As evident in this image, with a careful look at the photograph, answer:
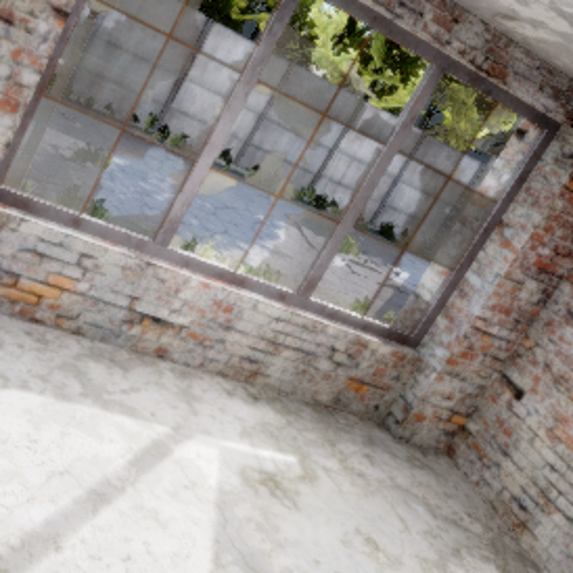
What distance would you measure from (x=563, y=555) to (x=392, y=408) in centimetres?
152

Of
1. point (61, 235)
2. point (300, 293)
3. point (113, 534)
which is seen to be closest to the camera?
point (113, 534)

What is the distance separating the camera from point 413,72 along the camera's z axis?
22.6 meters

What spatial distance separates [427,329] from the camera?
20.1 feet

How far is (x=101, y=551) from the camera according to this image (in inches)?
126

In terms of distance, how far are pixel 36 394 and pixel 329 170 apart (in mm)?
19301

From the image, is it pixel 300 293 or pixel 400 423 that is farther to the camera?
pixel 400 423

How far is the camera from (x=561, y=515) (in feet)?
18.3

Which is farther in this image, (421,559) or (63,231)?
(421,559)

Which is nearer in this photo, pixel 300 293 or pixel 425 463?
pixel 300 293

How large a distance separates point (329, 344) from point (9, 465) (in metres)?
2.90

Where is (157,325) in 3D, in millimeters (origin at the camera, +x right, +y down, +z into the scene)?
(-953, 258, 4862)

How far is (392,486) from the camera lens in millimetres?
5394

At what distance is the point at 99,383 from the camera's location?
14.1ft

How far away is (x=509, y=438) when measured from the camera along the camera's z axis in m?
6.04

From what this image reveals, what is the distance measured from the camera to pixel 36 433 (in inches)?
141

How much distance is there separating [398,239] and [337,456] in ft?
64.6

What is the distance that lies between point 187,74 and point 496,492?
15.4m

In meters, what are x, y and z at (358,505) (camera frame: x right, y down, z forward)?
(0.42, 1.39, 4.88)

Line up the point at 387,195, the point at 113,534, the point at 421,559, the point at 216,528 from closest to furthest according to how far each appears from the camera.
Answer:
the point at 113,534 → the point at 216,528 → the point at 421,559 → the point at 387,195

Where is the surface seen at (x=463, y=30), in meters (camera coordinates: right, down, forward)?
(1.20, -1.80, 4.65)

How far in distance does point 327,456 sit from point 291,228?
12432mm

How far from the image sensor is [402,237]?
24.6 m
